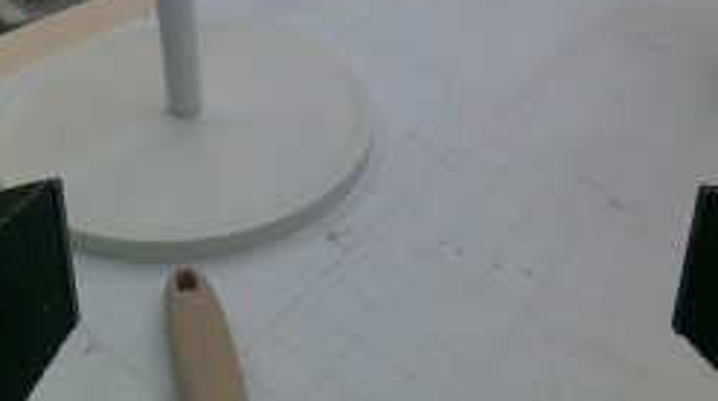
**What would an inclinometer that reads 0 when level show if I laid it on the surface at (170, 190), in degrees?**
0 deg

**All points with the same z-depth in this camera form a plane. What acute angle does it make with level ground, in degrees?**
48 deg

